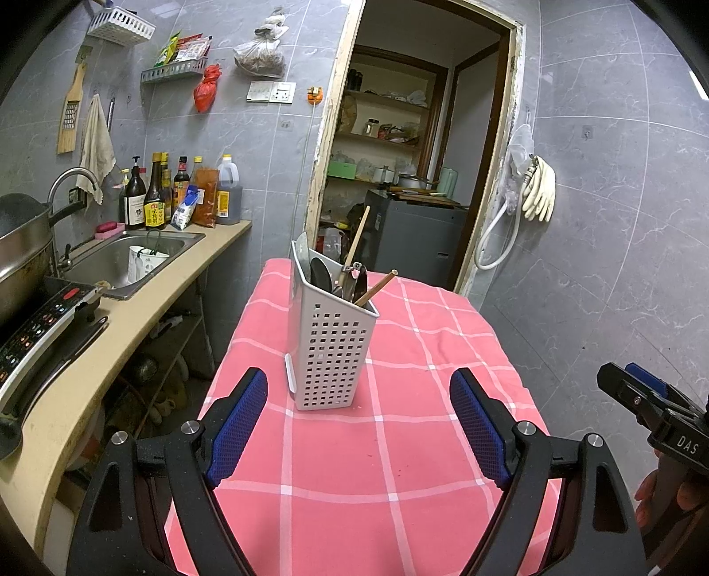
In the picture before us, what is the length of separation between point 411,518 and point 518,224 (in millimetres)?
1015

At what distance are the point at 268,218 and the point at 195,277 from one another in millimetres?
487

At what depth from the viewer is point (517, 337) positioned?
911 mm

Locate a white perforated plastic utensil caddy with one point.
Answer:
(330, 350)

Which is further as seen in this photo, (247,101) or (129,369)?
(247,101)

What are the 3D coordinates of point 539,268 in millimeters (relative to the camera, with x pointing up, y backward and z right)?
(111, -827, 669)

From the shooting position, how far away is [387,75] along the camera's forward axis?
5.444 feet

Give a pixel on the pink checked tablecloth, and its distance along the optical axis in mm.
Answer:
[399,488], 221 mm

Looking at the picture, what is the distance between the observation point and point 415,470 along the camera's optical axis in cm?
24.2

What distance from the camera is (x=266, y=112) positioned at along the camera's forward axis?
745mm

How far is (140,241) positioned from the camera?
645 mm

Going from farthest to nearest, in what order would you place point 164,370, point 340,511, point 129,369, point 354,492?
point 164,370
point 129,369
point 354,492
point 340,511

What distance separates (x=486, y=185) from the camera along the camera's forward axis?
38.55 inches

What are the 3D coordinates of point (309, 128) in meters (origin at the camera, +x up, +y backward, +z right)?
(0.593, -0.798, -0.161)

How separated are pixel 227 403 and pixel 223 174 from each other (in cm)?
91.0

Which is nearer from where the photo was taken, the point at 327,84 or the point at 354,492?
the point at 354,492

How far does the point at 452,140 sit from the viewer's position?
65.10 inches

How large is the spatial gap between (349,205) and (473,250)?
52.56 inches

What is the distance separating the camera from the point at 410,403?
1.080 ft
